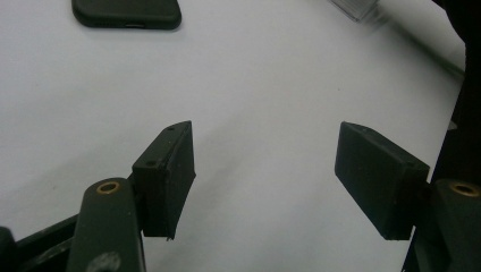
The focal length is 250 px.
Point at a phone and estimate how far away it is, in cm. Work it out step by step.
Pixel: (151, 14)
Opposite edges: (74, 14), (180, 14)
Apparent size = 180 − 74 = 106 px
Real size ≈ 7.6 cm
Depth = focal length × real size / apparent size = 250 × 7.6 / 106 = 17.9 cm
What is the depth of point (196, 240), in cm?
13.6
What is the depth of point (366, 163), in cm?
8.8
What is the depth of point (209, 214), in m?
0.145
